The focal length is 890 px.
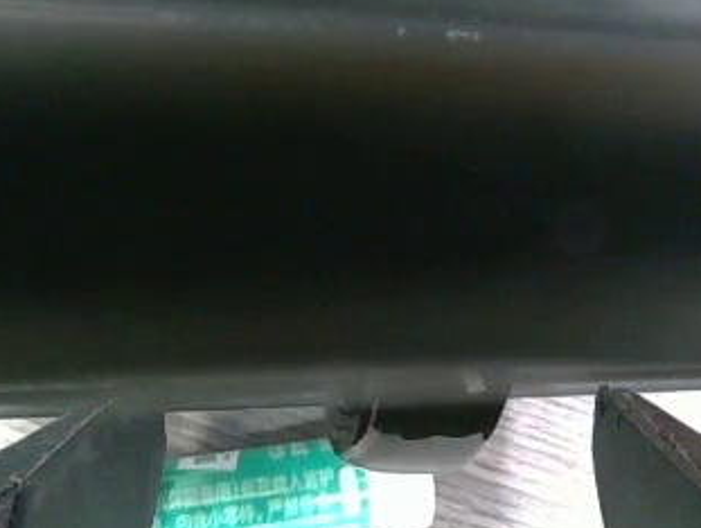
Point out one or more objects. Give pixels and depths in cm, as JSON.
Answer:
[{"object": "rack bar", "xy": [388, 195], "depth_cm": 7.5}, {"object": "green-and-white glue stick", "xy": [267, 502], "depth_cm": 15.2}]

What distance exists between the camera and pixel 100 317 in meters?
0.075

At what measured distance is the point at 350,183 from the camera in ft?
0.242

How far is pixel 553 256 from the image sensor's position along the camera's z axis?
7.9 centimetres

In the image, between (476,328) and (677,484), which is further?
(677,484)

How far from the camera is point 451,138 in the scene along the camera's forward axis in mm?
75

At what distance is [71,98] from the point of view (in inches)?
2.75

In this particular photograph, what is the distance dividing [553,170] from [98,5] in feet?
0.131

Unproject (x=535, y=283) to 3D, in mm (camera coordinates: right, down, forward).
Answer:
(17, 2, 80)

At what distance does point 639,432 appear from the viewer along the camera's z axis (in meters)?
0.122

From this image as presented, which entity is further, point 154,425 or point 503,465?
point 503,465

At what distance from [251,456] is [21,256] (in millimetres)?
91

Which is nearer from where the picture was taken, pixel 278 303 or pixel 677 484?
pixel 278 303

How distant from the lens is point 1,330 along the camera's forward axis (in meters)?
0.075

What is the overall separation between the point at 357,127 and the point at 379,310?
1.6 centimetres

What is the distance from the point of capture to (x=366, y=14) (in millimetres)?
75

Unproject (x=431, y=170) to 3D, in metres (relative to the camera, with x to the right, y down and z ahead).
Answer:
(0.007, -0.008, 0.075)
